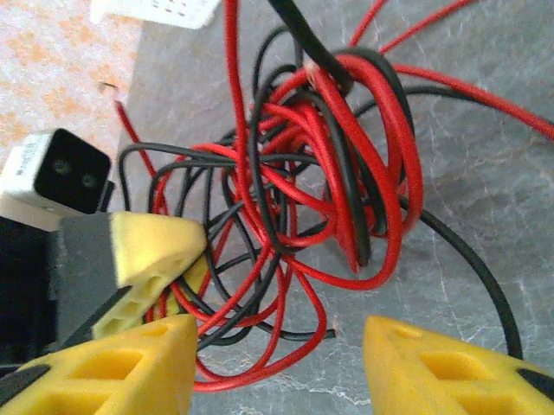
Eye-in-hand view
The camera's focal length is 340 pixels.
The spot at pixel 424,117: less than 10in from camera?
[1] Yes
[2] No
[1] Yes
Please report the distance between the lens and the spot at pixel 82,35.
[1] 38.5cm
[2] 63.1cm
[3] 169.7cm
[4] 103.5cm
[2] 63.1cm
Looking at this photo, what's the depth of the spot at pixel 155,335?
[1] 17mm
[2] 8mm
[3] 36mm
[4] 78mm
[4] 78mm
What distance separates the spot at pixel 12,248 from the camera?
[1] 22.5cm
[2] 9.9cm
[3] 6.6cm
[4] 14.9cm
[4] 14.9cm
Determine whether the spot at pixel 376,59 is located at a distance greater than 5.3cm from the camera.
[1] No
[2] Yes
[2] Yes
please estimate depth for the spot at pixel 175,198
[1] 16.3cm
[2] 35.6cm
[2] 35.6cm
